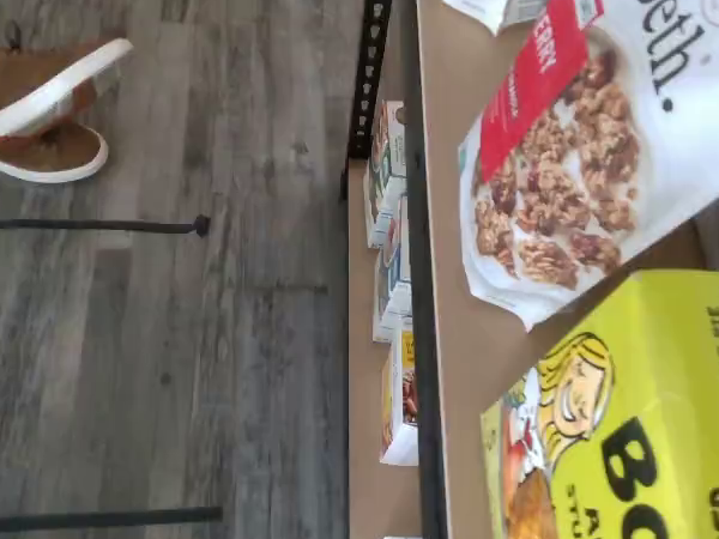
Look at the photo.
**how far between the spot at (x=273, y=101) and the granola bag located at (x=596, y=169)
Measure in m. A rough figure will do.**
1.15 meters

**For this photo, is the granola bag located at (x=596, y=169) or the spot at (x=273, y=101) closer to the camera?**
The granola bag located at (x=596, y=169)

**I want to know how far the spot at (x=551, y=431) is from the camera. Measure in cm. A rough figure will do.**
25 centimeters

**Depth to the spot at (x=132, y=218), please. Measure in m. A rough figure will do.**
1.22 meters

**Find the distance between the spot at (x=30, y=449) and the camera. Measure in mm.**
1024 millimeters

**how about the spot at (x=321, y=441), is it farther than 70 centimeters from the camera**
Yes

